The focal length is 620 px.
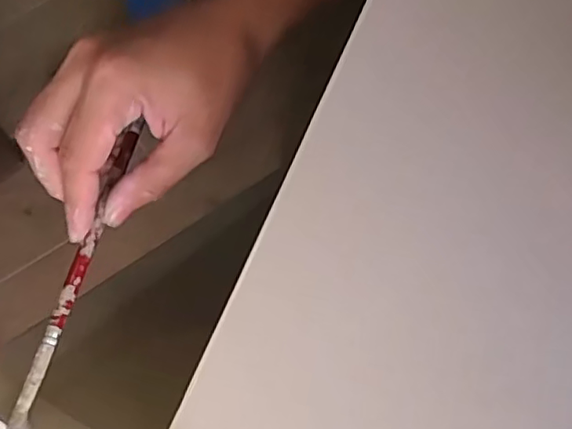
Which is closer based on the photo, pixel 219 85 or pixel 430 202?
pixel 430 202

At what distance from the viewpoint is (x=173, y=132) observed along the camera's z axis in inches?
12.09

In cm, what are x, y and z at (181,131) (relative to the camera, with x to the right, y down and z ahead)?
(-5.3, -4.1, 30.7)

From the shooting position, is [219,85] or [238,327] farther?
[219,85]

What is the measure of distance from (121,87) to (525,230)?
18.1 centimetres

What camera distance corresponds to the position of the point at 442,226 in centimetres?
26.6

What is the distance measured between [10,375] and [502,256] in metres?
0.241

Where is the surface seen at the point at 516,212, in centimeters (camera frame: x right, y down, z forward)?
(8.9, 0.0, 25.5)

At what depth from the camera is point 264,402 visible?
28.6cm

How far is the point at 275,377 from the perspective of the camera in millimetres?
286

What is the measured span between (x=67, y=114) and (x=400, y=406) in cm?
20.3

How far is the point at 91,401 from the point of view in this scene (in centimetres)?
30.7

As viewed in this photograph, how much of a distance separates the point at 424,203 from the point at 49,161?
0.177 m

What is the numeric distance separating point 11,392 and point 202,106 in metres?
0.171

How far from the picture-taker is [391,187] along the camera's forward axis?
0.267 m

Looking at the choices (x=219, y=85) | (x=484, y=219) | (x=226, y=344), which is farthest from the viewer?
(x=219, y=85)

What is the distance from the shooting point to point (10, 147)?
3.122 ft

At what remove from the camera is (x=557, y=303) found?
251 millimetres

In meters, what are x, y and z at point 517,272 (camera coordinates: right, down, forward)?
(0.090, 0.023, 0.257)

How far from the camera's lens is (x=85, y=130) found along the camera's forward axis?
0.920 feet

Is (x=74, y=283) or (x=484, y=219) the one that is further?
(x=74, y=283)

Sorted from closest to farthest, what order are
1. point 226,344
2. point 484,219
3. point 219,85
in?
point 484,219
point 226,344
point 219,85

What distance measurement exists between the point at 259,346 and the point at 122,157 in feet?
0.435
